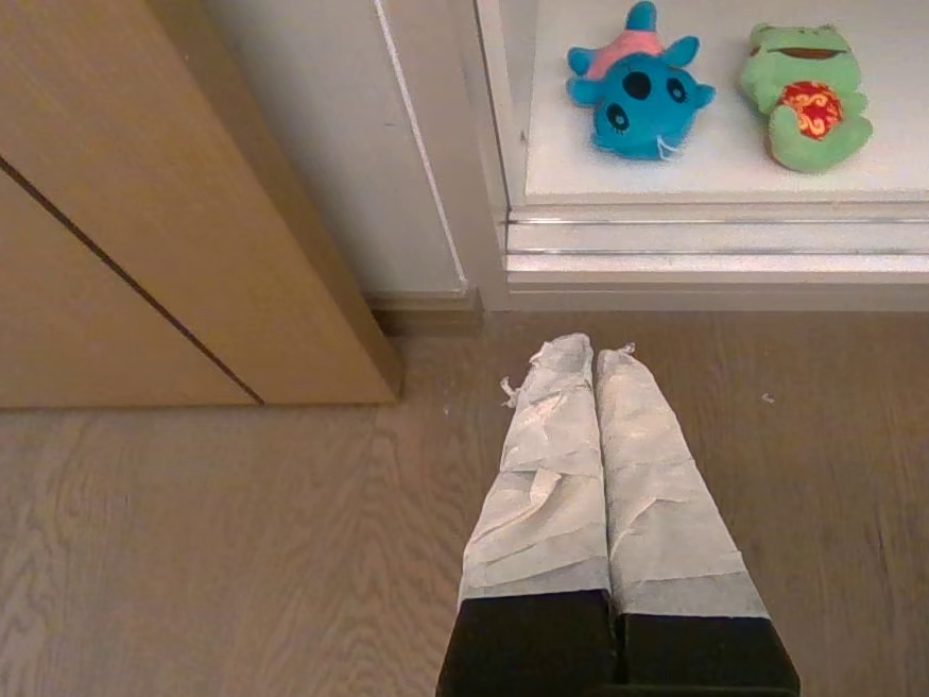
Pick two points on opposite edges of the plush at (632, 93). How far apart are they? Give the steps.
Actual size ≈ 15.5 cm
Endpoints: (593, 121), (698, 49)
Size in pixels = sqrt((698 - 593)^2 + (121 - 49)^2) = 127 px
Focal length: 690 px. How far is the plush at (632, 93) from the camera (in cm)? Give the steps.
Depth = focal length * actual size / size in pixels = 690 * 15.5 / 127 = 84.2 cm
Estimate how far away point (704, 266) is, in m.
0.788
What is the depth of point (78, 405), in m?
0.820
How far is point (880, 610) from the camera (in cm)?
68.6
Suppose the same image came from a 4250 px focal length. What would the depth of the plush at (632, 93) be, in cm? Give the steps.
Depth = focal length * actual size / size in pixels = 4250 * 15.5 / 127 = 518.7 cm
